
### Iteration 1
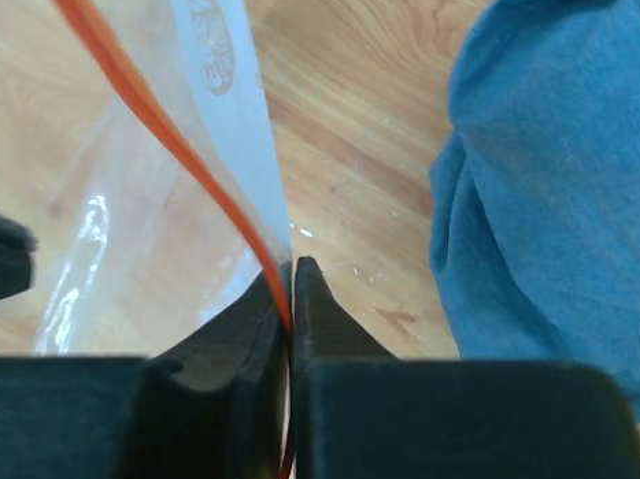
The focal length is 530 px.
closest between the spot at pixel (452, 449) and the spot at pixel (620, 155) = The spot at pixel (452, 449)
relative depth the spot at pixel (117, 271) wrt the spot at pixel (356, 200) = 2 inches

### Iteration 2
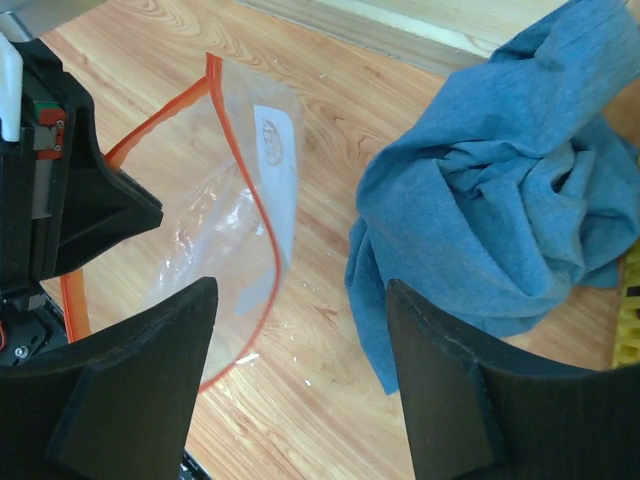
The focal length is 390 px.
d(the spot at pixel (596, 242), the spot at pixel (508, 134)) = 4 inches
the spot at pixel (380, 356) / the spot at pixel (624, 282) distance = 8 inches

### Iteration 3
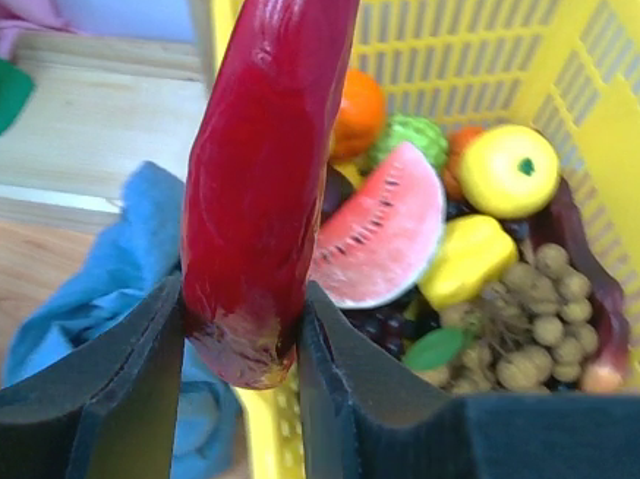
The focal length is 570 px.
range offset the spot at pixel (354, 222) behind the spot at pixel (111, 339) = 14 inches
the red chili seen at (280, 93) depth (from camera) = 3 inches
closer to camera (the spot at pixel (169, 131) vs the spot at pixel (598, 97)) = The spot at pixel (598, 97)
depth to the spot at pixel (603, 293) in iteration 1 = 8 inches
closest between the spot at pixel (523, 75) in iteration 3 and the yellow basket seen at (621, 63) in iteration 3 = The yellow basket seen at (621, 63) in iteration 3

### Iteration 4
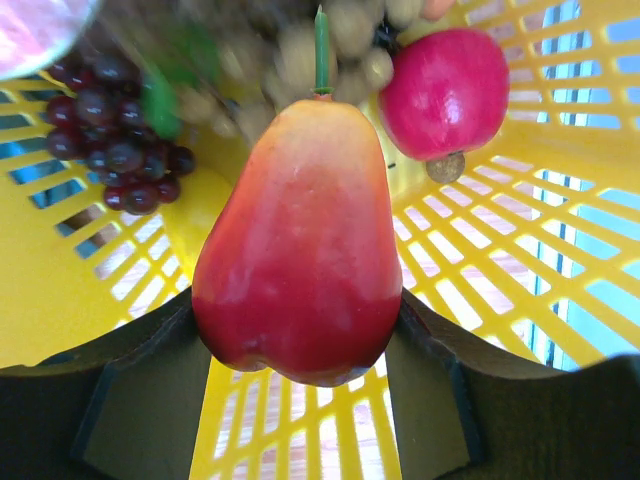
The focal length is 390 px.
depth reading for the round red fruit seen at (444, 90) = 9 inches
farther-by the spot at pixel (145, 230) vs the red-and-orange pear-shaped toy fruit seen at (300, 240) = 6 inches
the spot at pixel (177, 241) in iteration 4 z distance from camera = 10 inches
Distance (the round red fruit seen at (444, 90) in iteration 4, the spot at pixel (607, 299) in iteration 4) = 5 inches

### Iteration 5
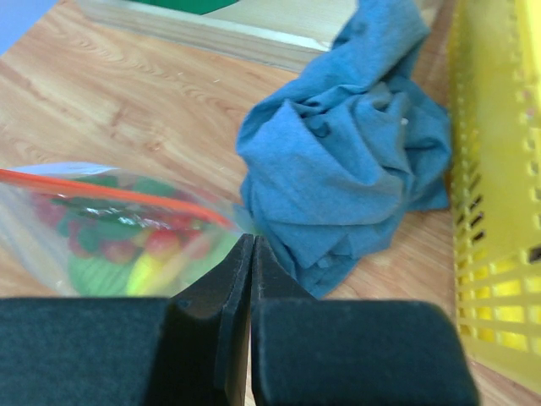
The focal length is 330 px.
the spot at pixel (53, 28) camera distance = 24 inches

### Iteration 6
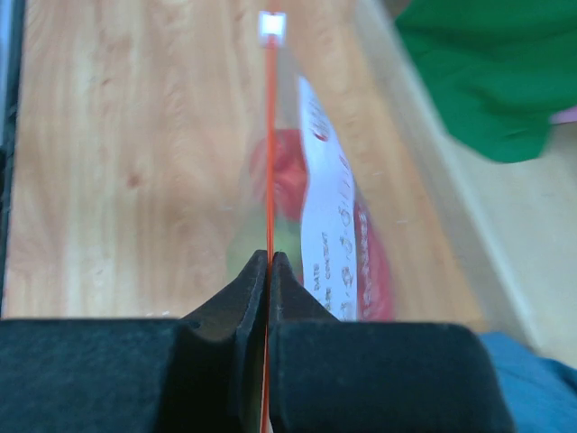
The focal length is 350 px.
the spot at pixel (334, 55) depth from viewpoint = 19 inches
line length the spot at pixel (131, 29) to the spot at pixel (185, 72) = 4 inches
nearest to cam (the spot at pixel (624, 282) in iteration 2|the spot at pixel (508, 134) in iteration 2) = The spot at pixel (508, 134) in iteration 2
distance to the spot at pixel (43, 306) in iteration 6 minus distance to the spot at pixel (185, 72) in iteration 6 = -4 inches
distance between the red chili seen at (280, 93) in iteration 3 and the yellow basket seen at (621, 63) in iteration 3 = 17 inches
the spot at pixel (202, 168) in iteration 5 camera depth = 17 inches
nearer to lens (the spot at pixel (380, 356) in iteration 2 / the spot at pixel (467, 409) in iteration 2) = The spot at pixel (467, 409) in iteration 2
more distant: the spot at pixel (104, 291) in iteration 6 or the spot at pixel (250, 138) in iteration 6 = The spot at pixel (250, 138) in iteration 6
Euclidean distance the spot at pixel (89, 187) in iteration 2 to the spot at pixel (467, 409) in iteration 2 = 8 inches
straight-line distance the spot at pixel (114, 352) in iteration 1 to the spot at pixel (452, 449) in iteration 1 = 14 inches
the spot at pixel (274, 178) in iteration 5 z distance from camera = 12 inches
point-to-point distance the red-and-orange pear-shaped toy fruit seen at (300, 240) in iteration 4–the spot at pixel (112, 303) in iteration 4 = 6 inches
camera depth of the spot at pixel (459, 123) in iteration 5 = 13 inches
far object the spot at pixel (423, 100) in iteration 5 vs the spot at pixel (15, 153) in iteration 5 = The spot at pixel (15, 153) in iteration 5
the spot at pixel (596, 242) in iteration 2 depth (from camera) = 12 inches
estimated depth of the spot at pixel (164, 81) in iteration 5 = 20 inches
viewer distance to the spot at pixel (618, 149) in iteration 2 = 12 inches
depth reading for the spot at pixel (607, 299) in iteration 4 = 6 inches
